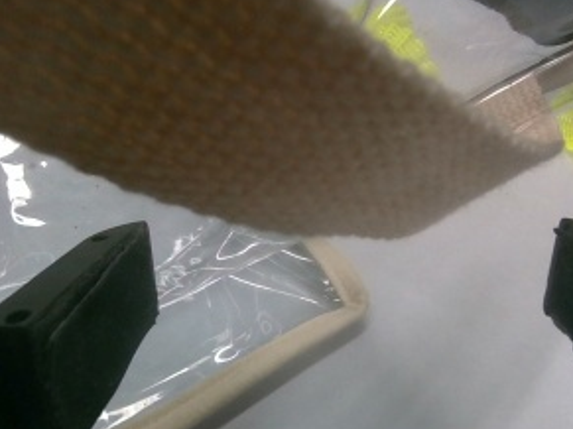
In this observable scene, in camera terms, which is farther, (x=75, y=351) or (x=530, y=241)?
(x=530, y=241)

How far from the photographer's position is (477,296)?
0.191m

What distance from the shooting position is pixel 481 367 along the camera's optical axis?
165 millimetres

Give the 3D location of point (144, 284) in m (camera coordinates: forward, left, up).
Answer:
(0.093, 0.030, -0.015)

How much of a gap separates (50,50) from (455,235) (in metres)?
0.219

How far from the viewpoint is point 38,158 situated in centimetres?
20.1

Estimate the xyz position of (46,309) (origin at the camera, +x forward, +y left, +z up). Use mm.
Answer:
(63, 34, -14)

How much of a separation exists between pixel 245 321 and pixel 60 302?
9.7 centimetres

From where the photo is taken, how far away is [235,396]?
0.132 metres

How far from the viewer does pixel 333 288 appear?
6.87 inches

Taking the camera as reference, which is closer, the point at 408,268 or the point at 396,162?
the point at 396,162

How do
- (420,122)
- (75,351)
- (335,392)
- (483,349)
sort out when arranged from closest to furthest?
(420,122) → (75,351) → (335,392) → (483,349)

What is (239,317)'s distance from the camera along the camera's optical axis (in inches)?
6.24

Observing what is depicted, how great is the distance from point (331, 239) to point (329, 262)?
31 millimetres

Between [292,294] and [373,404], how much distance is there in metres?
0.050

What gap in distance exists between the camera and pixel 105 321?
0.077 metres

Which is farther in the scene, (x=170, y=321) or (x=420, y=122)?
(x=170, y=321)

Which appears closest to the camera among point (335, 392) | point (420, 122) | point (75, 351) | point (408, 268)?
point (420, 122)

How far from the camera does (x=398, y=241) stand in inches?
8.14

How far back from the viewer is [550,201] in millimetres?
260

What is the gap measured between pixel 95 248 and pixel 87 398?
0.085ft

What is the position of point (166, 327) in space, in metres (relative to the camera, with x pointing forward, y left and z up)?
(0.150, 0.041, -0.039)
